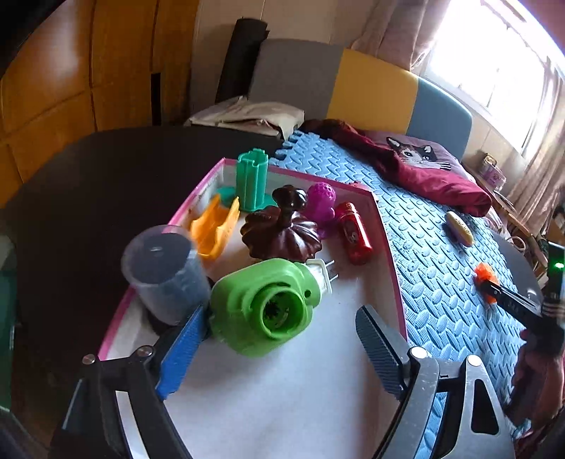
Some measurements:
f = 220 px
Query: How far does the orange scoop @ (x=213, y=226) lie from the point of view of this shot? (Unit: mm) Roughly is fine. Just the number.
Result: 178
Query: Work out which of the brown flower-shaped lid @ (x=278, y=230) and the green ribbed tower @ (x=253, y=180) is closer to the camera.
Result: brown flower-shaped lid
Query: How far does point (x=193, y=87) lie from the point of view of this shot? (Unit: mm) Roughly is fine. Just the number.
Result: 1031
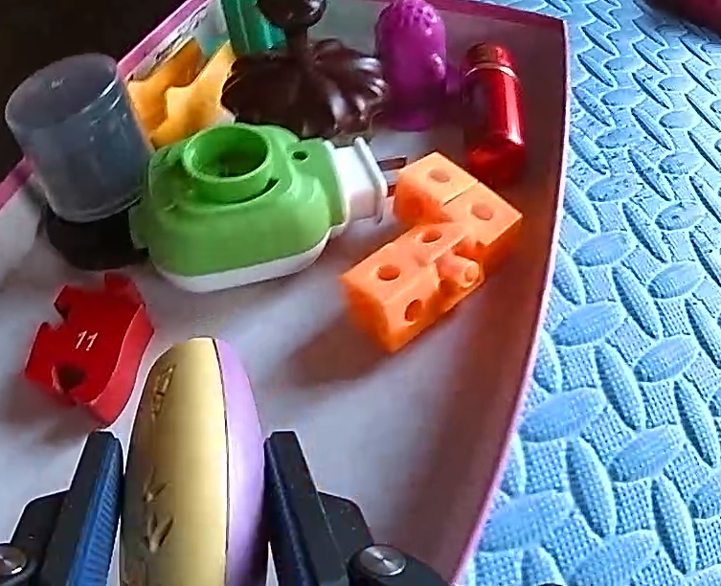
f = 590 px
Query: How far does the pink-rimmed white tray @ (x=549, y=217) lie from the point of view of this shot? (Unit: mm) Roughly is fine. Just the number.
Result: 178
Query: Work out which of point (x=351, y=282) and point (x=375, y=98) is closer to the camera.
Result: point (x=351, y=282)
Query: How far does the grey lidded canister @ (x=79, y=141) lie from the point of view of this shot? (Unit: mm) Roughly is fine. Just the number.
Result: 165
